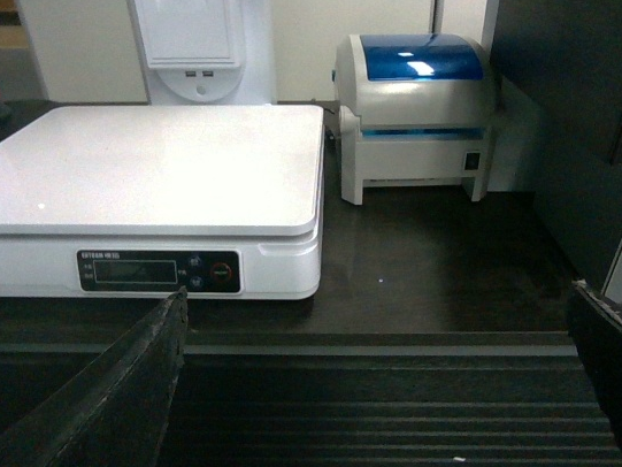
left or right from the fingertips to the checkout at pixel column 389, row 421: Right
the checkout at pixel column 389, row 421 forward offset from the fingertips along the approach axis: 19.3 cm
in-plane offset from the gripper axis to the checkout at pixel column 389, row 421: 4.4 cm right, 32.1 cm down
